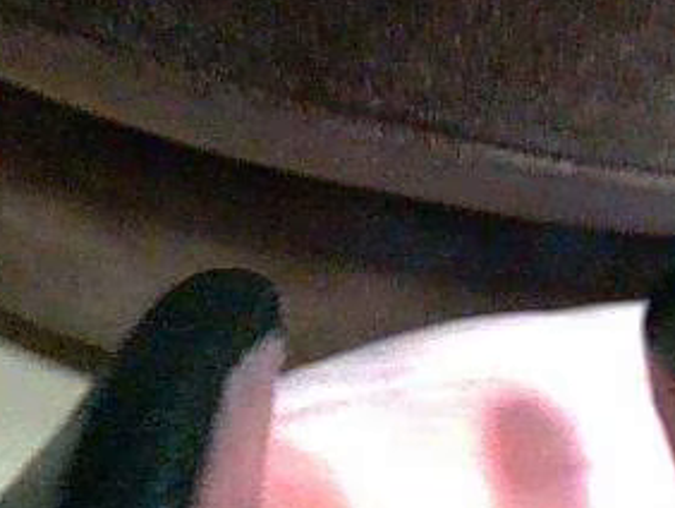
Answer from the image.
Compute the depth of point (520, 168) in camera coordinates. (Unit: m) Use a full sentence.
The distance between the lens and point (520, 168) is 0.192 m.
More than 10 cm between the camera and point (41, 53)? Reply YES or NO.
YES
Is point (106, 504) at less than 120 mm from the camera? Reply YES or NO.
YES
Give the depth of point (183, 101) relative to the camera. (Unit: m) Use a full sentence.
In this image, the depth of point (183, 101) is roughly 0.194 m.
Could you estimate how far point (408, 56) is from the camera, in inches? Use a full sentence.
The distance from the camera to point (408, 56) is 6.8 in.
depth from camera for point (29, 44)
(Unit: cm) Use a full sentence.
The estimated depth of point (29, 44) from the camera is 19.1 cm.
